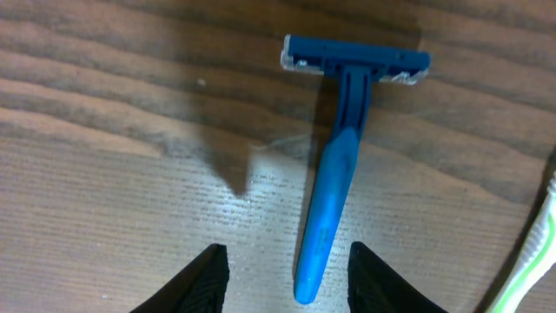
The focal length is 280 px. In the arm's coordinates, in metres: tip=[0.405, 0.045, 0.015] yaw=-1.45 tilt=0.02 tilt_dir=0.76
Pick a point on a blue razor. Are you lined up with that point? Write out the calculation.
Blue razor: pixel (363, 64)
Where the gripper would land: (278, 212)
Error right in the image ≈ 0.023 m
Error up in the image ≈ 0.061 m
Image right, in the arm's axes = (cos(yaw), sin(yaw)) = (cos(-1.45), sin(-1.45)) = (0.121, -0.993)
Image up, in the arm's axes = (-sin(yaw), cos(yaw)) = (0.993, 0.121)
Move = error right × image right + error up × image up = 0.023 × (0.121, -0.993) + 0.061 × (0.993, 0.121) = (0.063, -0.015) m
Target = tip + move = (0.405, 0.045) + (0.063, -0.015) = (0.468, 0.030) m
Distance to move = √(0.063² + (-0.015)²) = 0.065 m
Lined up (within 0.02 m)? 0.065 ≥ 0.02, so no
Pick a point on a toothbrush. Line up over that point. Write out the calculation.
Toothbrush: pixel (535, 262)
Where the gripper would land: (278, 212)
Error right in the image ≈ 0.105 m
Error up in the image ≈ -0.016 m
Image right, in the arm's axes = (cos(yaw), sin(yaw)) = (cos(-1.45), sin(-1.45)) = (0.121, -0.993)
Image up, in the arm's axes = (-sin(yaw), cos(yaw)) = (0.993, 0.121)
Move = error right × image right + error up × image up = 0.105 × (0.121, -0.993) + (-0.016) × (0.993, 0.121) = (-0.003, -0.106) m
Target = tip + move = (0.405, 0.045) + (-0.003, -0.106) = (0.402, -0.061) m
Distance to move = √((-0.003)² + (-0.106)²) = 0.106 m
Lined up already (within 0.02 m)? 0.106 ≥ 0.02, so no
